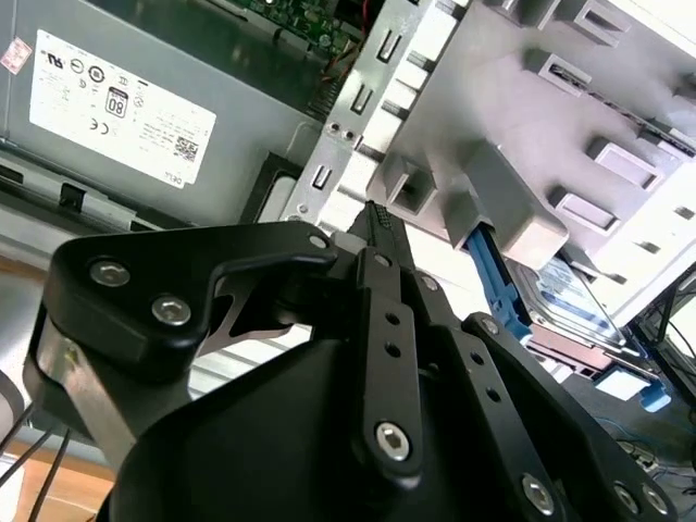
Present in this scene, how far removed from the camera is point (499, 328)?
0.117m

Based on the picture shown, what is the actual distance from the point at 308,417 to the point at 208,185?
0.535 ft

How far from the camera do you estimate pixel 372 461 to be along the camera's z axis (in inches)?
2.31

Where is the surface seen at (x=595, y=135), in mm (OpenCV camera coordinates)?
(196, -97, 336)

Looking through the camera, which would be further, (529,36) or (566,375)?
(566,375)

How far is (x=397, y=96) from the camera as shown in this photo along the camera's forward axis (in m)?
0.333

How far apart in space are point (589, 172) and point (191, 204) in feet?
1.024

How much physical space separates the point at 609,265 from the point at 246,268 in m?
0.415

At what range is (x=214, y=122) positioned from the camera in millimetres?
192

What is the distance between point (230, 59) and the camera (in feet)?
0.968

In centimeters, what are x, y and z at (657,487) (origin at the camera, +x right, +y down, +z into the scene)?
(5.8, 4.3, 8.0)

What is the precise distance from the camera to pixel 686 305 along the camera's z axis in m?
1.248

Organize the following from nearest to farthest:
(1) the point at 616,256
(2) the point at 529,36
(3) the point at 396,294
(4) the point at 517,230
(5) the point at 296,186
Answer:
1. (3) the point at 396,294
2. (5) the point at 296,186
3. (4) the point at 517,230
4. (2) the point at 529,36
5. (1) the point at 616,256

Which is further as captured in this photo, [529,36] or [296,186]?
[529,36]

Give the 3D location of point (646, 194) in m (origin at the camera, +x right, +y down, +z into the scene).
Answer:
(0.252, -0.054, 0.358)

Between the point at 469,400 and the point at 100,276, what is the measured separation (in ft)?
0.229

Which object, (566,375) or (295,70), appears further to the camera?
(566,375)

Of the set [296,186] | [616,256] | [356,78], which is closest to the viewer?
[356,78]

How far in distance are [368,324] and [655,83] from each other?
0.348 meters

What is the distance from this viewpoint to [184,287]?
0.260ft

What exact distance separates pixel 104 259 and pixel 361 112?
12.4cm

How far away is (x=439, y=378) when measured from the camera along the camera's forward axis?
9.3cm

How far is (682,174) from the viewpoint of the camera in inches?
14.00
